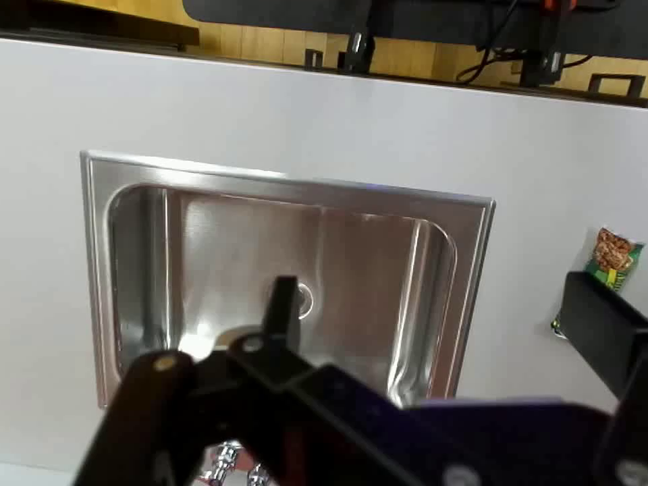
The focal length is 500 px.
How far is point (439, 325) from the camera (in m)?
0.622
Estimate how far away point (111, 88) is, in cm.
55.7
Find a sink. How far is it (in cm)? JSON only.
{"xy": [280, 189], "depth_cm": 56.9}
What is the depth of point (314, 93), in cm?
53.7
